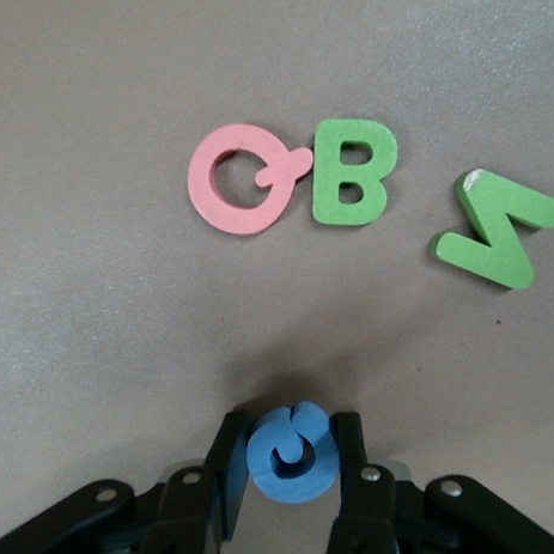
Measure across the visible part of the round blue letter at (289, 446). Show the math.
Actual span ≈ 3.1 cm
Endpoints: (278, 406), (304, 501)
Span in pixels = √((304 - 278)² + (501 - 406)²) = 98 px
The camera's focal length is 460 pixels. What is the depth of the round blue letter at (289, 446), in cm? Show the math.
Distance = focal length · actual span / span in pixels = 460 · 3.1 / 98 = 14.6 cm
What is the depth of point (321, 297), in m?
0.152
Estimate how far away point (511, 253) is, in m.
0.141
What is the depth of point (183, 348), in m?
0.155
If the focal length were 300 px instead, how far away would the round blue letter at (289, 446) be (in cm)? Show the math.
Distance = focal length · actual span / span in pixels = 300 · 3.1 / 98 = 9.5 cm
